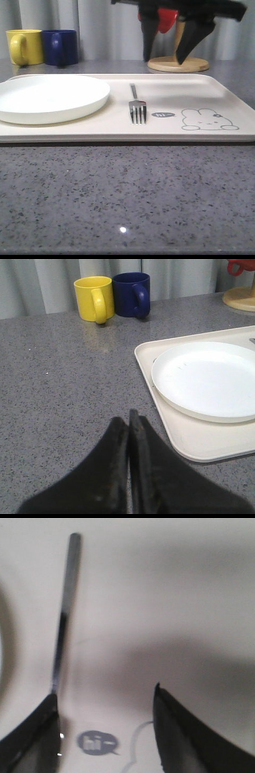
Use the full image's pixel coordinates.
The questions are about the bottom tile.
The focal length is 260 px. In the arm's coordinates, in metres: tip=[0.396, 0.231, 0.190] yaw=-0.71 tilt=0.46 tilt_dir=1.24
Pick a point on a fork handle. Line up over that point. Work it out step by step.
Fork handle: pixel (64, 608)
Where the gripper would land: (126, 689)
Offset right in the image: about -0.044 m
Offset up in the image: about 0.060 m
Image right, in the arm's axes = (cos(yaw), sin(yaw)) = (cos(-0.71), sin(-0.71)) = (0.758, -0.652)
Image up, in the arm's axes = (-sin(yaw), cos(yaw)) = (0.652, 0.758)
Move = offset right * image right + offset up * image up = -0.044 * (0.758, -0.652) + 0.060 * (0.652, 0.758) = (0.006, 0.074) m
Goal = tip + move = (0.396, 0.231) + (0.006, 0.074) = (0.402, 0.305) m
Distance to move = sqrt(0.006^2 + 0.074^2) = 0.074 m
Lined up already (within 0.02 m)? 0.074 >= 0.02, so no
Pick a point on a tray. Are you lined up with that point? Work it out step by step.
Tray: pixel (173, 586)
Where the gripper would land: (126, 689)
Offset right in the image: about 0.035 m
Offset up in the image: about 0.073 m
Image right, in the arm's axes = (cos(yaw), sin(yaw)) = (cos(-0.71), sin(-0.71)) = (0.758, -0.652)
Image up, in the arm's axes = (-sin(yaw), cos(yaw)) = (0.652, 0.758)
Move = offset right * image right + offset up * image up = 0.035 * (0.758, -0.652) + 0.073 * (0.652, 0.758) = (0.074, 0.033) m
Goal = tip + move = (0.396, 0.231) + (0.074, 0.033) = (0.470, 0.264) m
Distance to move = sqrt(0.074^2 + 0.033^2) = 0.081 m
Lined up (within 0.02 m)? 0.081 >= 0.02, so no
